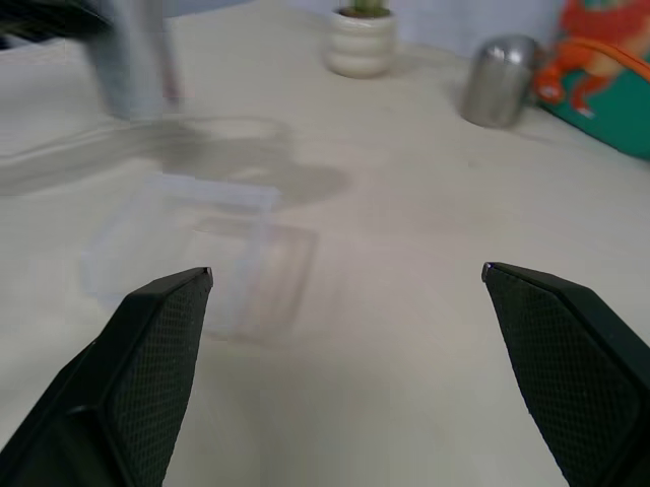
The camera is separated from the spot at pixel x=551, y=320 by 7 centimetres.
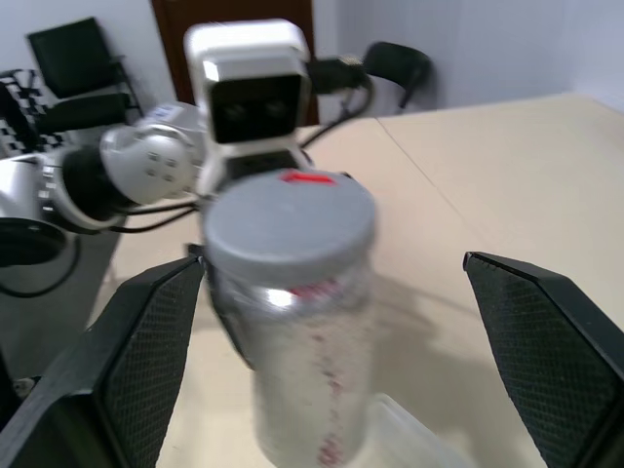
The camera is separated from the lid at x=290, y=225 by 9 centimetres.
